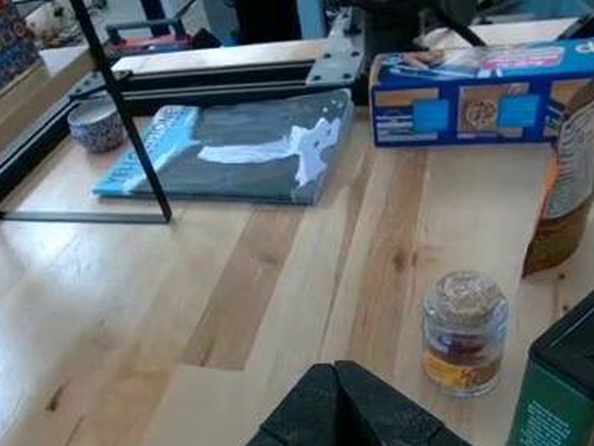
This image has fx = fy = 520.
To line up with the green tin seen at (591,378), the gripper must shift right.
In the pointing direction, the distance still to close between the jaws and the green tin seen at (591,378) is 64 millimeters.
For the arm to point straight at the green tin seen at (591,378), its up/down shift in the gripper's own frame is 34 millimeters down.
